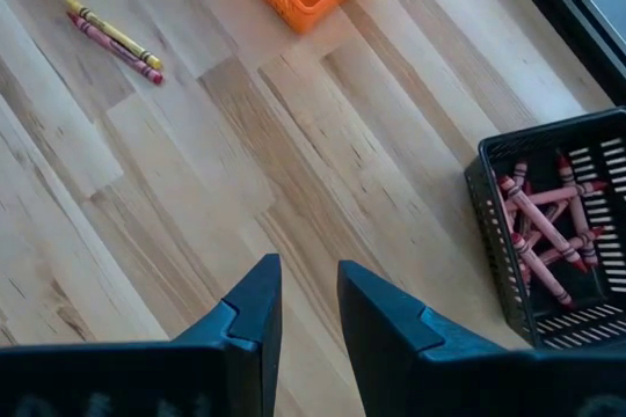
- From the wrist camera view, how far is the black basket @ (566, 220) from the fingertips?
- 28.7 centimeters
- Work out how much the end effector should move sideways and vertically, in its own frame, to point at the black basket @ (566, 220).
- 21.6 centimeters right, then 5.7 centimeters down
